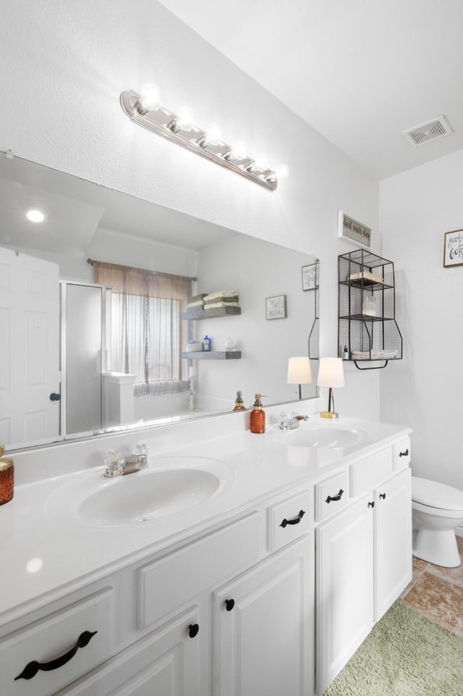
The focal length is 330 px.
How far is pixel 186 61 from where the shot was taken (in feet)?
4.70

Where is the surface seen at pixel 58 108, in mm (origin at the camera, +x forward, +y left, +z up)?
(1087, 565, 779)

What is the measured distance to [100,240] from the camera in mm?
1214

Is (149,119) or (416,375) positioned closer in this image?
(149,119)

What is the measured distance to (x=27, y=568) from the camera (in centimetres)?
63

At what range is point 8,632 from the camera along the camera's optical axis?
0.54 meters

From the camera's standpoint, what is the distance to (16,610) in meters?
0.54

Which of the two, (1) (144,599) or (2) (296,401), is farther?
(2) (296,401)

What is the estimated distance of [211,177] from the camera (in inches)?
59.6

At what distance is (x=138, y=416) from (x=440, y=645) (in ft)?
5.38

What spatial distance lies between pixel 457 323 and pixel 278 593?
215 centimetres

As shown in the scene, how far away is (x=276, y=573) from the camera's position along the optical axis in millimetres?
1011

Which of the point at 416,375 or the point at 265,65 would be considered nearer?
the point at 265,65

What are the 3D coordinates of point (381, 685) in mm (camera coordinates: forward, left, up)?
(1270, -572, -1284)

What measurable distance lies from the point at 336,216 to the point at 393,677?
238cm

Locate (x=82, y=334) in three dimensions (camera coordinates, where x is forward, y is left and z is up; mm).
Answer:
(1165, 522, 48)

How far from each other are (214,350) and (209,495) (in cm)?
66

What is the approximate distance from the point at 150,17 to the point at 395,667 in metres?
2.77

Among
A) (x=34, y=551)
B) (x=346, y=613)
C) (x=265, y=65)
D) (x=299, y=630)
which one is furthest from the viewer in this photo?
(x=265, y=65)

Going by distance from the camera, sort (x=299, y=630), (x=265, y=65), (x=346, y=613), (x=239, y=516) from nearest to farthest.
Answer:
(x=239, y=516) → (x=299, y=630) → (x=346, y=613) → (x=265, y=65)

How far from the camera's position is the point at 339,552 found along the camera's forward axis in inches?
49.8

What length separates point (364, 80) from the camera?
1.74 meters

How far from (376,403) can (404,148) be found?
1872mm
